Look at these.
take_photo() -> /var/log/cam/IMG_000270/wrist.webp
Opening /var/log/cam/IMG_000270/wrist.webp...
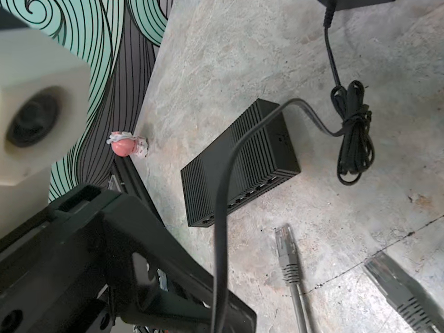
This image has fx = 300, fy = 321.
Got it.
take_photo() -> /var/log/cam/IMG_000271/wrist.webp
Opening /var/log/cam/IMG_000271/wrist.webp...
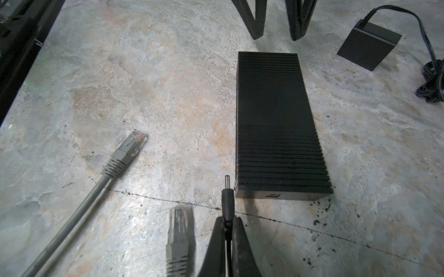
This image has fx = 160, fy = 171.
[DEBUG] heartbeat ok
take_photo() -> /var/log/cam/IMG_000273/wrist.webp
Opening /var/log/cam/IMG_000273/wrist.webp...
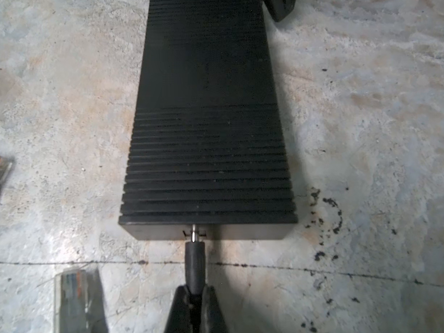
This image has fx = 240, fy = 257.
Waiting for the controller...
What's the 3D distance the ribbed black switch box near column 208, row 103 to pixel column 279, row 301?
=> 8.5 cm
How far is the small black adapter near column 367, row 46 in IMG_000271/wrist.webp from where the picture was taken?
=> 18.9 cm
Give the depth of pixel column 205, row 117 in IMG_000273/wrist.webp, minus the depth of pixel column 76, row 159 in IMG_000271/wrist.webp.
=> -3.0 cm
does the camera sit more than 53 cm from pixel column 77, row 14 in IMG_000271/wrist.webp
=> no
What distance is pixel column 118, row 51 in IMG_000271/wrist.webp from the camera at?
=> 21.3 cm
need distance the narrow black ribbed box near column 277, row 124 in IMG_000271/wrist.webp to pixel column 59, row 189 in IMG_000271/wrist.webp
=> 18.9 cm
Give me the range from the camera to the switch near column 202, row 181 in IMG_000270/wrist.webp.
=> 32.6 cm
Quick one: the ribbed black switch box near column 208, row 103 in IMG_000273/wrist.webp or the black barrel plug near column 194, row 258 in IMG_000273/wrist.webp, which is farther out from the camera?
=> the ribbed black switch box
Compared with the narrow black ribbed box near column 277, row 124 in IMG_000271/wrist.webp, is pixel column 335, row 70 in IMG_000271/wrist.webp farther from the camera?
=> yes
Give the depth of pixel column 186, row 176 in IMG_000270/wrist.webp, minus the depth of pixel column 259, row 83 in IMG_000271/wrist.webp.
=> 19.8 cm
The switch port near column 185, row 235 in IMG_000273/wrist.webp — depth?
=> 10.3 cm
